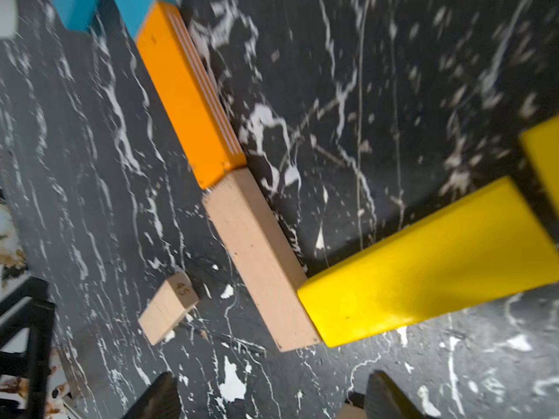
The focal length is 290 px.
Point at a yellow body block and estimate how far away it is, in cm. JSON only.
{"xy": [480, 253], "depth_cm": 8.8}
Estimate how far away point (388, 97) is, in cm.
10.7
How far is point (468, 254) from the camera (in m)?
0.090
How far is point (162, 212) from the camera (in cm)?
21.3
